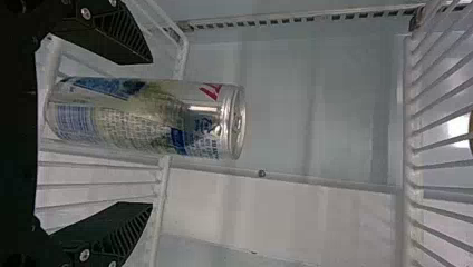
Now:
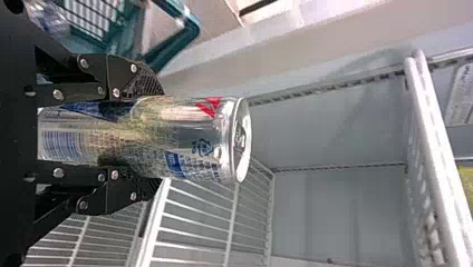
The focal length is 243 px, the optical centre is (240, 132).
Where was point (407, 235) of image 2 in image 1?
[385, 134]
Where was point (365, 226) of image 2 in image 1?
[323, 121]
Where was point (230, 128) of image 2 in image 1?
moved
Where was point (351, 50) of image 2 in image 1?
out of view
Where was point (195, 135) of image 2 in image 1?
moved
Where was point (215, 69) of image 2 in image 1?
out of view
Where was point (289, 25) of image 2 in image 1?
out of view
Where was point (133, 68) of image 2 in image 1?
moved
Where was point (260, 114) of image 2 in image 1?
out of view
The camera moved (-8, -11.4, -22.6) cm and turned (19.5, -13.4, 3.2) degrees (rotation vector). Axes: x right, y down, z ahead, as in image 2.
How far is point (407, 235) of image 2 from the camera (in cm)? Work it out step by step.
Same point in image 1: (385, 134)
Lens distortion: small
With the camera's turn undone = (385, 134) rotated by (-19.5, 13.4, -3.2) degrees = (493, 218)
Shift in x = 493 − 407 = 86 px
Pixels from centre = 493 − 240 = 253 px
Depth = (focal length × move right − pixels from centre × move ahead) ÷ shift = (243 × (-8) − 253 × (-22.6)) ÷ 86 = (-1944 − (-5717.8)) ÷ 86 = 3773.8 ÷ 86 = 43.9 cm
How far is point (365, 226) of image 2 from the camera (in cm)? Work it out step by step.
Same point in image 1: (323, 121)
Lens distortion: small
With the camera's turn undone = (323, 121) rotated by (-19.5, 13.4, -3.2) degrees = (401, 203)
Shift in x = 401 − 365 = 36 px
Pixels from centre = 401 − 240 = 161 px
Depth = (focal length × move right − pixels from centre × move ahead) ÷ shift = (243 × (-8) − 161 × (-22.6)) ÷ 36 = (-1944 − (-3638.6)) ÷ 36 = 1694.6 ÷ 36 = 47.1 cm
